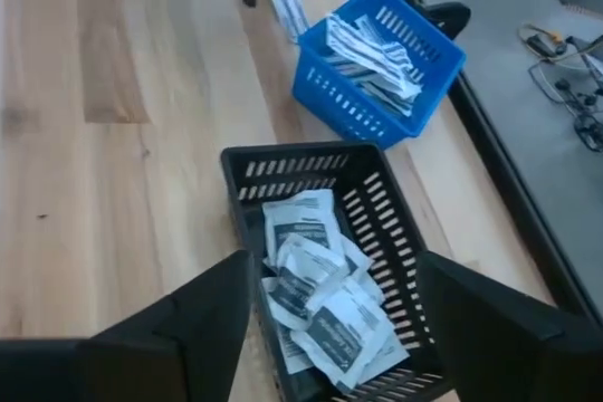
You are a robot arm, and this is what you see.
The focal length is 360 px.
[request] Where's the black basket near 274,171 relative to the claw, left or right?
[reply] left
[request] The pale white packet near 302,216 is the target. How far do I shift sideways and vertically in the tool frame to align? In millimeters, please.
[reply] left 9; down 38
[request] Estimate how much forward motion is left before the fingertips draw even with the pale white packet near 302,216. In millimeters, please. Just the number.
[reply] 129
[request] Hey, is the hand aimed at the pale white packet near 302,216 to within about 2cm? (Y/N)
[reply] N
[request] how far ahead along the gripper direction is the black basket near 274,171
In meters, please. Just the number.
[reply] 0.121
